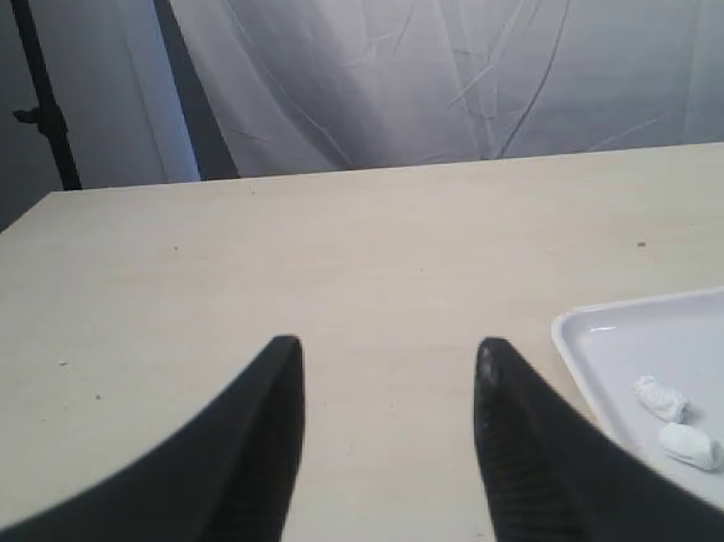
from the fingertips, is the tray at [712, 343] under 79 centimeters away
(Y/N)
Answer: Y
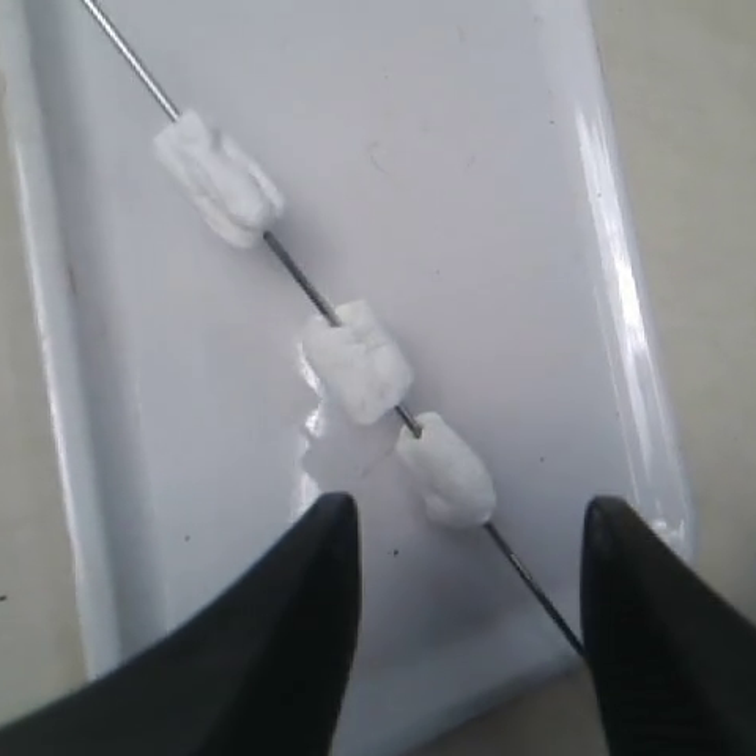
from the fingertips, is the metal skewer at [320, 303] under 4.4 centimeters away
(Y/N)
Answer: N
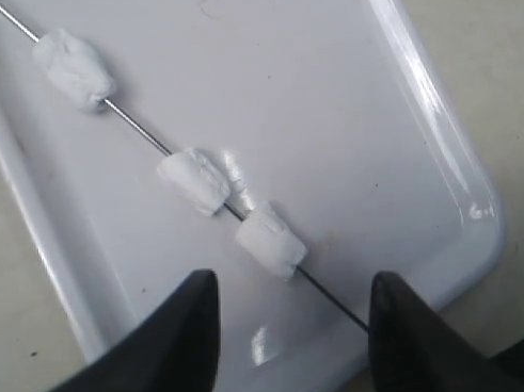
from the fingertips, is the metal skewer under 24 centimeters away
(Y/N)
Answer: Y
